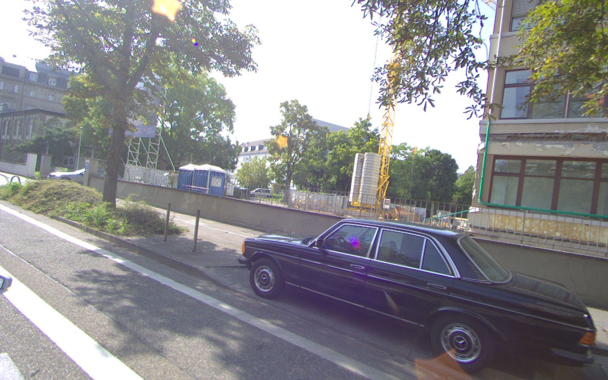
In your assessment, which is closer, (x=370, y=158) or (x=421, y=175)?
(x=370, y=158)

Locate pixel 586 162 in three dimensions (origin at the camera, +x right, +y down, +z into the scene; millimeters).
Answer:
(12658, -1539, 14055)

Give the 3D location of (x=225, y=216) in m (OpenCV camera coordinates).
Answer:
(-3.14, 0.69, 12.35)

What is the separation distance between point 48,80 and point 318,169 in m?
58.3

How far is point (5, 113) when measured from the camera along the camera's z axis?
50.5 m

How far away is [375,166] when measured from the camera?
31.8 metres

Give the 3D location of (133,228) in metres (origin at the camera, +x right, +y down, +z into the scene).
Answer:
(-4.48, 0.75, 8.14)

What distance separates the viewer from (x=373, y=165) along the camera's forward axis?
104 ft

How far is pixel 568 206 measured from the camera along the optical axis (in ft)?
60.3

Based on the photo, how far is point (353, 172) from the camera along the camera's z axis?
4000 centimetres

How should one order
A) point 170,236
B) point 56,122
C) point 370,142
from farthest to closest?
point 56,122 > point 370,142 > point 170,236

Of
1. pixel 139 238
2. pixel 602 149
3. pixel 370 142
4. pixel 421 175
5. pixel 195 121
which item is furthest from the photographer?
pixel 421 175

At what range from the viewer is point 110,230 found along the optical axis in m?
7.74

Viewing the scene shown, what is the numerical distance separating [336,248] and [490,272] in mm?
2013

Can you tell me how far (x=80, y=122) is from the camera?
36002 mm

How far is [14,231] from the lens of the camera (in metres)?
6.68

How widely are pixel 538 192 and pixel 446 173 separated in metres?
49.4

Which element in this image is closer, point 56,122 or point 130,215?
point 130,215

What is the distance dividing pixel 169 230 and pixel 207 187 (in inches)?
253

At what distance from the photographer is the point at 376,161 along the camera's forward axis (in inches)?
1258

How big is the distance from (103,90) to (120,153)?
1.79 m

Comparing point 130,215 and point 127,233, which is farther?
point 130,215

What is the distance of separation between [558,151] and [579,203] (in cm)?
663
